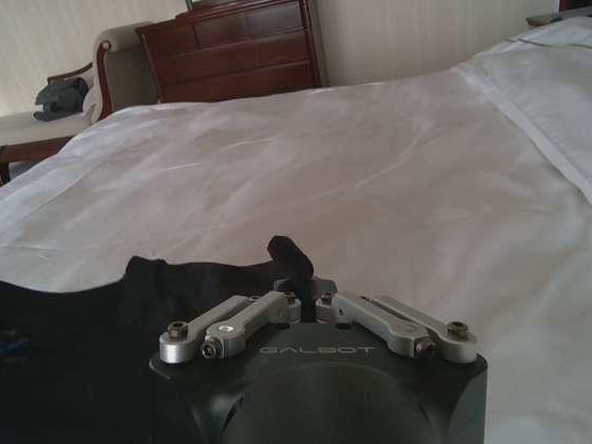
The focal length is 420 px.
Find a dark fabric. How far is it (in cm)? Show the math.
Location: (60, 99)
Opposite edges: (38, 104), (86, 92)
Apparent size = sqrt((86 - 38)^2 + (104 - 92)^2) = 49 px
True size: about 37.3 cm
Distance from the camera = focal length * true size / apparent size = 420 * 37.3 / 49 = 319.7 cm
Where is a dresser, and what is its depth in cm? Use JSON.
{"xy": [250, 48], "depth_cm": 268.9}
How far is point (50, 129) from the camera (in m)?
2.91
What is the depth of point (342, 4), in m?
2.93
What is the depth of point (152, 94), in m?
3.19
